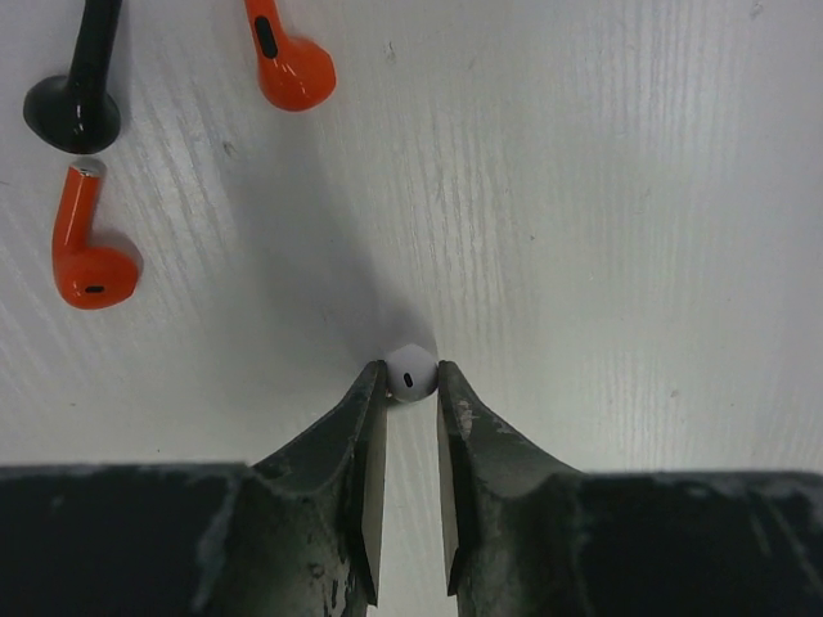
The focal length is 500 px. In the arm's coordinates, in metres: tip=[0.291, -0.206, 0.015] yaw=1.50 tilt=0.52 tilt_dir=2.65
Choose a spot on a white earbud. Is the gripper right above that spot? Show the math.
White earbud: at (413, 366)
Spot straight below the gripper: (411, 372)
Gap right in the picture ~ 0.001 m
Gap up in the picture ~ 0.003 m
Picture right, in the arm's axes = (cos(yaw), sin(yaw)) = (cos(1.50), sin(1.50)) = (0.071, 0.997)
Picture up, in the arm's axes = (-sin(yaw), cos(yaw)) = (-0.997, 0.071)
Move = gap right * picture right + gap up * picture up = 0.001 * (0.071, 0.997) + 0.003 * (-0.997, 0.071) = (-0.003, 0.001) m
Goal = tip + move = (0.291, -0.206) + (-0.003, 0.001) = (0.288, -0.205) m
Distance to move = sqrt((-0.003)**2 + 0.001**2) = 0.003 m
Lined up (within 0.02 m)? 0.003 < 0.02, so yes
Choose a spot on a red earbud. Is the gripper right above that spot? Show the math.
Red earbud: at (298, 80)
Spot straight below the gripper: (411, 372)
Gap right in the picture ~ -0.025 m
Gap up in the picture ~ 0.079 m
Picture right, in the arm's axes = (cos(yaw), sin(yaw)) = (cos(1.50), sin(1.50)) = (0.071, 0.997)
Picture up, in the arm's axes = (-sin(yaw), cos(yaw)) = (-0.997, 0.071)
Move = gap right * picture right + gap up * picture up = -0.025 * (0.071, 0.997) + 0.079 * (-0.997, 0.071) = (-0.081, -0.019) m
Goal = tip + move = (0.291, -0.206) + (-0.081, -0.019) = (0.210, -0.225) m
Distance to move = sqrt((-0.081)**2 + (-0.019)**2) = 0.083 m
Lined up (within 0.02 m)? 0.083 >= 0.02, so no
